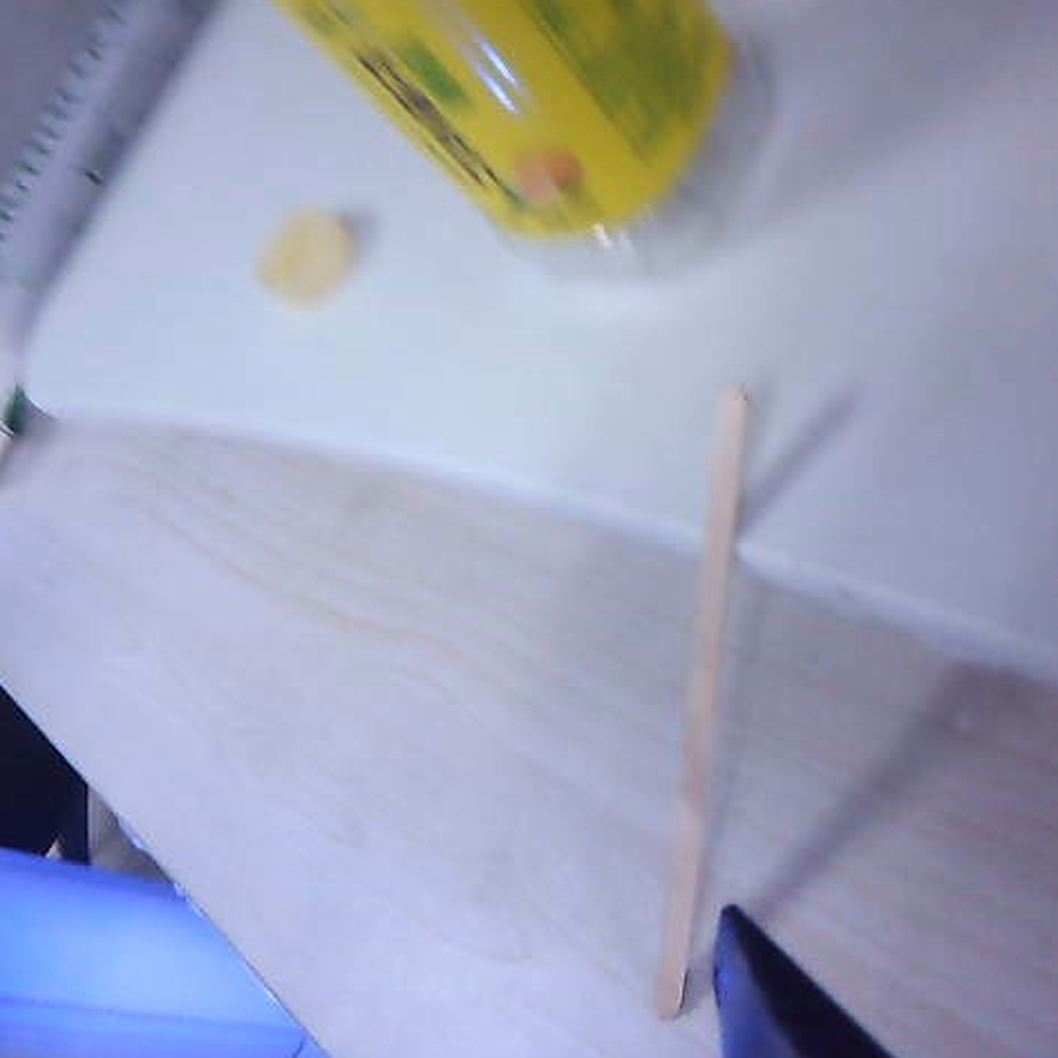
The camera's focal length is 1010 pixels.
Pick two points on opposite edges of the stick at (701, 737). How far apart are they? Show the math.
Physical size ≈ 13.7 cm
Endpoints: (671, 1017), (739, 385)
Size in the image = √((739 - 671)² + (1017 - 385)²) = 636 px
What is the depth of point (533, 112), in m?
0.196
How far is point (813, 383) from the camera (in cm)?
19.8
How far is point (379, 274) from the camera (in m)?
0.321
